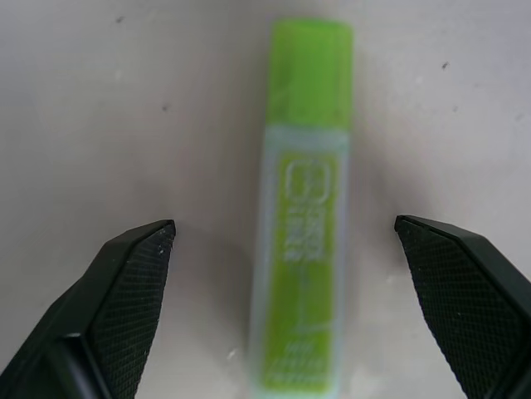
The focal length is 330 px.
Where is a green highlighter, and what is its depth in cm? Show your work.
Position in the image: (303, 209)
Endpoints: (260, 207), (344, 213)
Size in the image = √((344 − 260)² + (213 − 207)²) = 84 px
Physical size ≈ 2.3 cm
Distance from the camera = focal length × physical size ÷ size in the image = 330 × 2.3 ÷ 84 = 9.0 cm
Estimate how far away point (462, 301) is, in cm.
7.1
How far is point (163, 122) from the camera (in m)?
0.11
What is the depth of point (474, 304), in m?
0.07
